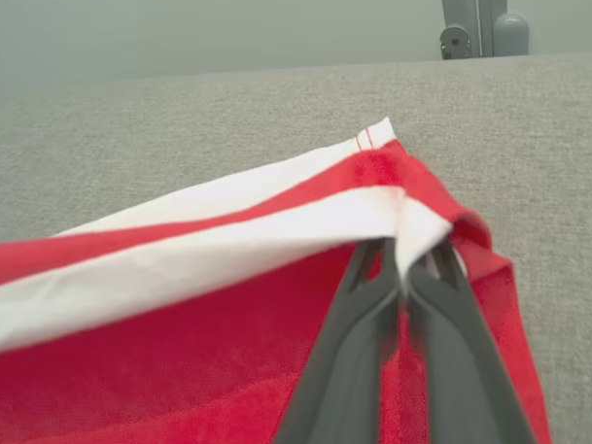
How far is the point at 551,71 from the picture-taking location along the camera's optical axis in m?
0.214

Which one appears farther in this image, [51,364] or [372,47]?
[372,47]

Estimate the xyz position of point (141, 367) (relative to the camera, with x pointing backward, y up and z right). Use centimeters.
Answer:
(-17.3, -4.8, -5.0)

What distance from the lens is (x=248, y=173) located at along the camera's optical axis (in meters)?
0.223

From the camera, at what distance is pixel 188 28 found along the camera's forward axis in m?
0.629

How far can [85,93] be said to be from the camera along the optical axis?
357 millimetres

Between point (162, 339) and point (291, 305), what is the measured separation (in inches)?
1.82

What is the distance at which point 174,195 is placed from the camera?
0.228m

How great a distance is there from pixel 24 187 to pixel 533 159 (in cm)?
26.1

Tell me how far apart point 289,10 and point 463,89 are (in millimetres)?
388

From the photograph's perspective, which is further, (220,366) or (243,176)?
(243,176)

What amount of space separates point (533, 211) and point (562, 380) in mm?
62

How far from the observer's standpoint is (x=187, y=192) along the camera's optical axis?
22.5 centimetres

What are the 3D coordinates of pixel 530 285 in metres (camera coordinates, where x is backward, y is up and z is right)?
(-0.145, -0.021, 0.074)

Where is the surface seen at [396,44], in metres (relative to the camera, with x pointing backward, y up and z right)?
(-0.539, 0.210, 0.116)

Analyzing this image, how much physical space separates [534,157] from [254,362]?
0.129 meters

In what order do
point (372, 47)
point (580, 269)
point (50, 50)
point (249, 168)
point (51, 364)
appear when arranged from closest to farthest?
1. point (580, 269)
2. point (51, 364)
3. point (249, 168)
4. point (372, 47)
5. point (50, 50)

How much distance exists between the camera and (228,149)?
0.818ft

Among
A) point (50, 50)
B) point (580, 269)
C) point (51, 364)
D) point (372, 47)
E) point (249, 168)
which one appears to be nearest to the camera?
point (580, 269)

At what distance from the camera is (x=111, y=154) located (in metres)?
0.281

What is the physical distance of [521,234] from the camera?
0.157m

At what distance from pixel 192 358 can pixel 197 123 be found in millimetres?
148

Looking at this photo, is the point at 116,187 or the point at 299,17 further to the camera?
the point at 299,17
